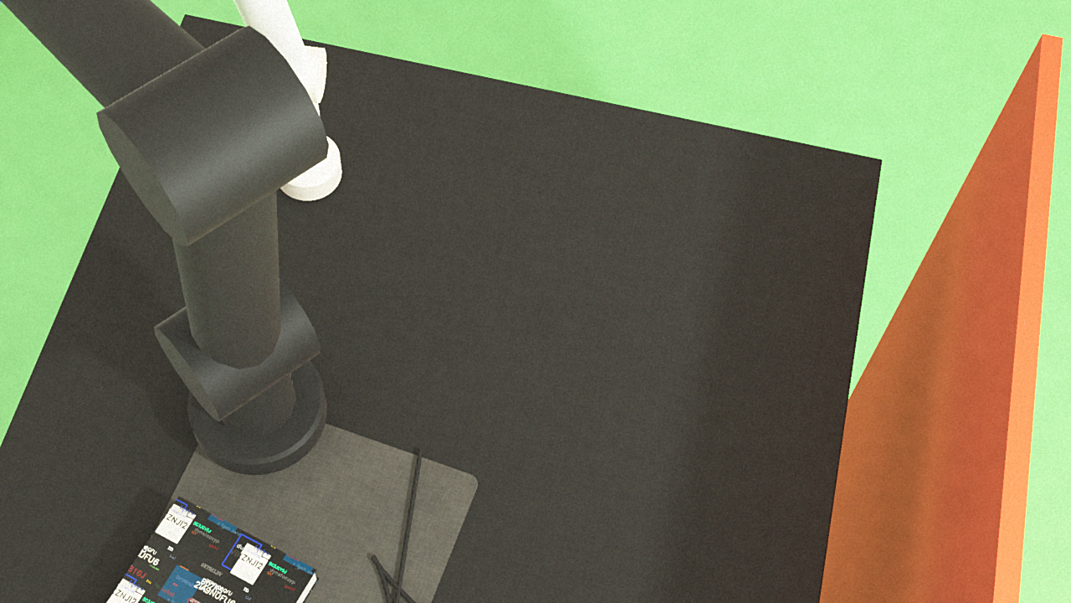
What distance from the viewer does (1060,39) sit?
4.820ft

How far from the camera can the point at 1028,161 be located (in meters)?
1.412

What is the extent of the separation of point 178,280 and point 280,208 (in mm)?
134

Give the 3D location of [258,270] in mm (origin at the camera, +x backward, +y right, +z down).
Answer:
(-1134, -206, -23)

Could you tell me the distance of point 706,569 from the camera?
4.777 feet

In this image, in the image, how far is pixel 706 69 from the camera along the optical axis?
2.840 m

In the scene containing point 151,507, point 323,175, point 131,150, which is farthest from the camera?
point 323,175

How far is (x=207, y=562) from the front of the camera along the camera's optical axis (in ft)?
4.633

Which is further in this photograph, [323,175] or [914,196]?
[914,196]

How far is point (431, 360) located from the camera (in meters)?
1.549

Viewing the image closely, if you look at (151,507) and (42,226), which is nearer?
(151,507)

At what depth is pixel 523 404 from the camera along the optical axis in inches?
60.21

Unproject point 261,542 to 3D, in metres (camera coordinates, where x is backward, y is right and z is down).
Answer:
(-1.423, -0.256, 0.225)

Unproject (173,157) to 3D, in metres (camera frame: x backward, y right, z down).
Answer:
(-0.929, -0.221, -0.088)

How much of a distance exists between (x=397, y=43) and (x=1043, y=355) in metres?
1.284

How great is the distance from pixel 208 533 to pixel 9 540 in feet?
0.635

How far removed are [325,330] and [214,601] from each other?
306 millimetres

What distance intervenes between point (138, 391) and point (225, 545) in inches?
7.92

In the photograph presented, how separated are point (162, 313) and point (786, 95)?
1.567m

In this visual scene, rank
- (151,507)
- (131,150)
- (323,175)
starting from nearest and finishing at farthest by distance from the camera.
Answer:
(131,150) < (151,507) < (323,175)

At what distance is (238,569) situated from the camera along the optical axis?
1410 mm

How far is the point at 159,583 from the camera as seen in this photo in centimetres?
140.1

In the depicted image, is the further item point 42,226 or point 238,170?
point 42,226
